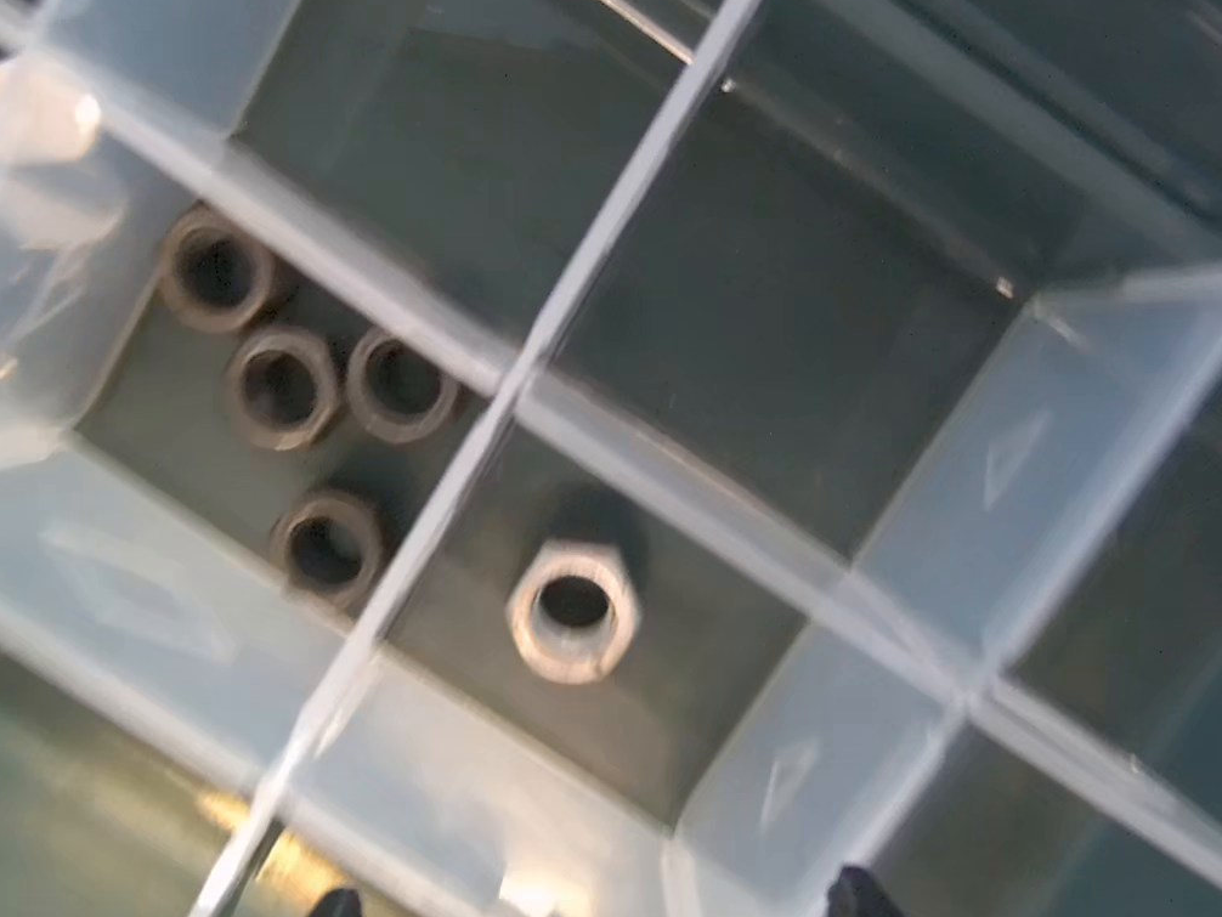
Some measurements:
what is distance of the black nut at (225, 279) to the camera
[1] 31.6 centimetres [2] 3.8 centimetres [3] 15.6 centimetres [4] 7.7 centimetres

3

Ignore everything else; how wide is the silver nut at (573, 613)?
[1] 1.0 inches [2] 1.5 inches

1

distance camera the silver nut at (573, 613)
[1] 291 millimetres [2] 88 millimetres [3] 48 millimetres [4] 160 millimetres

4

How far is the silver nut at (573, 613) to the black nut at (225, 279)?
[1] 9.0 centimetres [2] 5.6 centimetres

1

